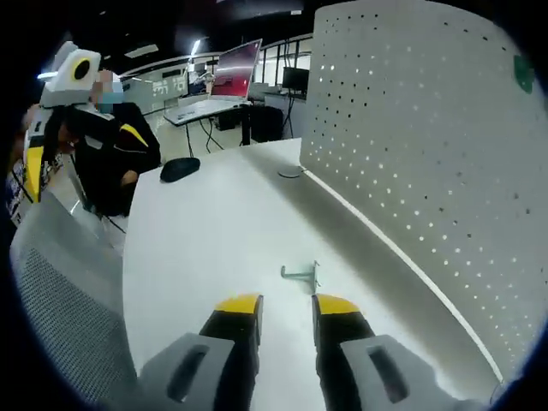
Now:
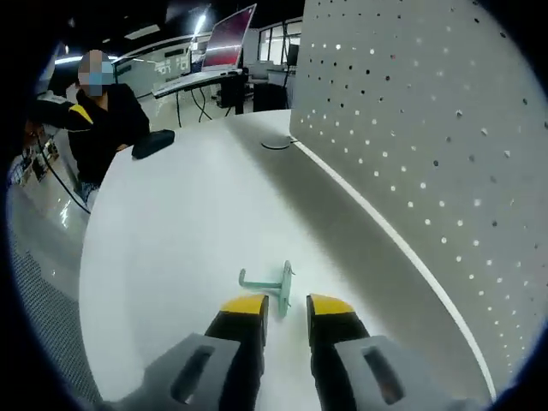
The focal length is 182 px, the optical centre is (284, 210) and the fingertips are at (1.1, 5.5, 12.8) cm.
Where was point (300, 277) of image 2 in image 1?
[323, 270]
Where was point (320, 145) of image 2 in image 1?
[327, 174]
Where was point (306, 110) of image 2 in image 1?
[314, 146]
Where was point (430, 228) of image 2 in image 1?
[424, 242]
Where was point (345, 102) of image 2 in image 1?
[348, 132]
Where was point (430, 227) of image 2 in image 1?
[424, 242]
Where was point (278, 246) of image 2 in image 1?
[303, 251]
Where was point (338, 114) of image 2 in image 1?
[341, 150]
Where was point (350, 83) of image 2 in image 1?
[353, 113]
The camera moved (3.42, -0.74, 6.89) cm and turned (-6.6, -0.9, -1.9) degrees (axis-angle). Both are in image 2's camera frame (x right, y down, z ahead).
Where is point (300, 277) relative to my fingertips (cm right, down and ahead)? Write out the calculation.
In image 1: (323, 270)
Lens distortion: small
With the camera's turn undone = (323, 270) rotated by (6.6, 0.9, 1.9) degrees = (323, 249)
Parallax in y = 249 − 277 = -28 px
Pixels from centre = 249 − 210 = 39 px
Depth = (focal length × move down − pixels from centre × move ahead) ÷ parallax = (182 × (-0.74) − 39 × 6.89) ÷ (-28) = (-134.68 − 268.71) ÷ (-28) = -403.39 ÷ (-28) = 14.4 cm
Right of the camera ≈ 1.3 cm
Down from the camera ≈ 5.6 cm
Offset = (right, down, depth) − fingertips = (1.3, 5.6, 14.4) − (1.1, 5.5, 12.8) = (0.2, 0.1, 1.6) cm
Between the fingers? no
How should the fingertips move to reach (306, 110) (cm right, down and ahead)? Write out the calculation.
In image 1: (314, 146)
Lens distortion: large, but it has little effect on this depth
With the camera's turn undone = (314, 146) rotated by (6.6, 0.9, 1.9) degrees = (321, 122)
Parallax in x = 321 − 306 = 15 px
Pixels from centre = 321 − 284 = 37 px
Depth = (focal length × move right − pixels from centre × move ahead) ÷ parallax = (182 × 3.42 − 37 × 6.89) ÷ 15 = (622.44 − 254.93) ÷ 15 = 367.51 ÷ 15 = 24.5 cm
Right of the camera ≈ 3.2 cm
Down from the camera ≈ -15.1 cm
Offset = (right, down, depth) − fingertips = (3.2, -15.1, 24.5) − (1.1, 5.5, 12.8) = (2.1, -20.6, 11.7) cm
Between the fingers? no
